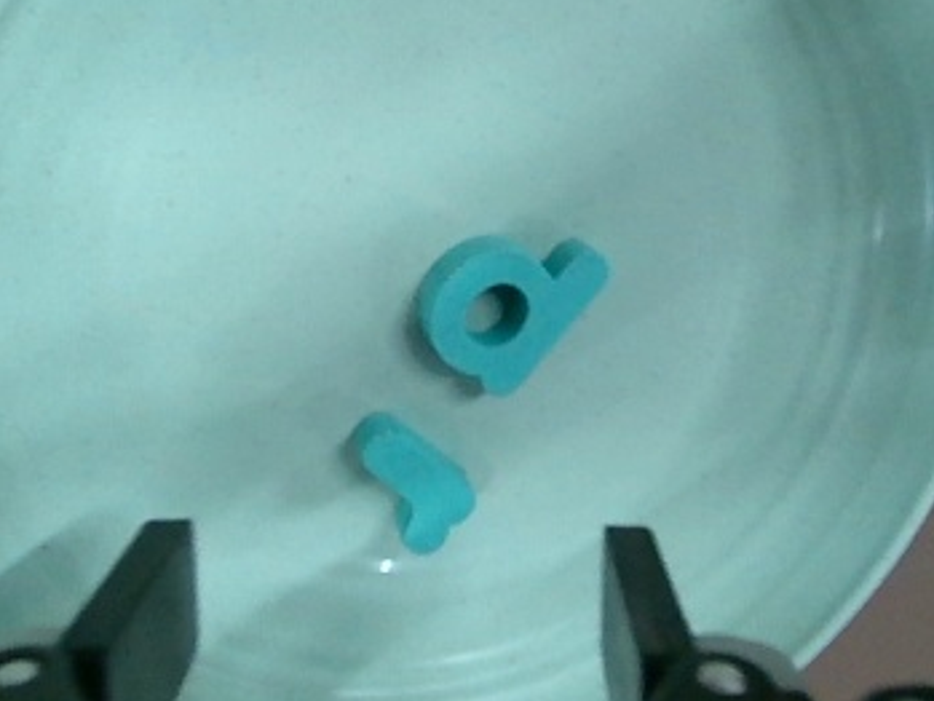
Operator: Is the green plate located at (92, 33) leftwards compared to the claw? Reply YES or NO.
Robot: YES
Operator: Vertically, in the gripper's view, how far is the green plate from the jaws' center line in m? No need to be exact.
Robot: 0.08 m up in the tool frame.
